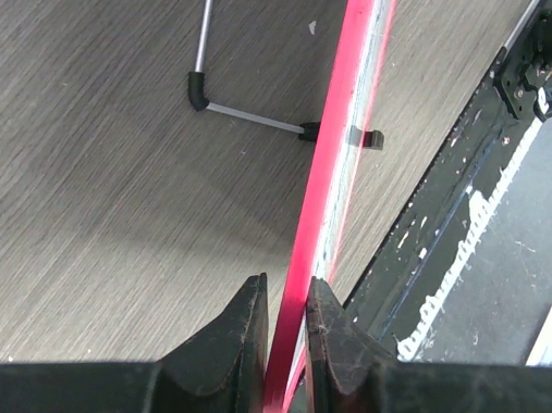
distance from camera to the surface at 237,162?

~35.5 cm

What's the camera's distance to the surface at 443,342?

~53.4 cm

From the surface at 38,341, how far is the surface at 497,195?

~50.0 cm

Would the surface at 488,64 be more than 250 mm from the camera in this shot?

yep

